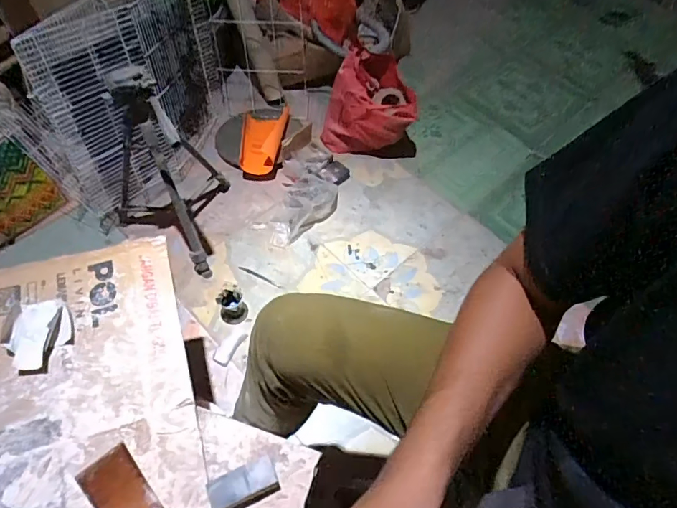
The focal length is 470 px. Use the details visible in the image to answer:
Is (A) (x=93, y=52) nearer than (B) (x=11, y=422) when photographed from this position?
No

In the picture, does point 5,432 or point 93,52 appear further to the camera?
point 93,52

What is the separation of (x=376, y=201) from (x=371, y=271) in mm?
247

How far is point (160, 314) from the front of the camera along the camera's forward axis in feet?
2.495

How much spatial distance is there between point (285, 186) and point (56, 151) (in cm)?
59.7

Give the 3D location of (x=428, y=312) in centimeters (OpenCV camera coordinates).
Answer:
(24.2, 15.7, 126.8)

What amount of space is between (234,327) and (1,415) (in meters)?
0.575

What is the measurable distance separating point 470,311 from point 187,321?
942 mm

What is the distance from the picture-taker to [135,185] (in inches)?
49.77

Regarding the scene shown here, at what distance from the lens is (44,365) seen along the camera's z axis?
0.706 m

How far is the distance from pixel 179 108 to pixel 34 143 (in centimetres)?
38.9

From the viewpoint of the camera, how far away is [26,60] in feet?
3.207

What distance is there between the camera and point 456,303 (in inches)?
49.87

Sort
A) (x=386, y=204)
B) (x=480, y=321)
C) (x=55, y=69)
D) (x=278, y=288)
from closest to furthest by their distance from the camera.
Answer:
(x=480, y=321)
(x=55, y=69)
(x=278, y=288)
(x=386, y=204)

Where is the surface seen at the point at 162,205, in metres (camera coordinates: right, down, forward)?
(-0.494, -0.136, 1.324)

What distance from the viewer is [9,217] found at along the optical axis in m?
1.239

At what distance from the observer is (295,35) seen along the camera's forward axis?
146.4cm

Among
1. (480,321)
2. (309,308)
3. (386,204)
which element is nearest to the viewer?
(480,321)

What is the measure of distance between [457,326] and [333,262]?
2.998 feet

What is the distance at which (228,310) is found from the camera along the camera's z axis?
1.196m

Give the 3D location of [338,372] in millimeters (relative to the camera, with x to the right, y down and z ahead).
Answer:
(0, 135, 541)

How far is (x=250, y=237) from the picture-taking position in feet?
4.355

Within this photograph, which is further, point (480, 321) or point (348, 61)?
point (348, 61)
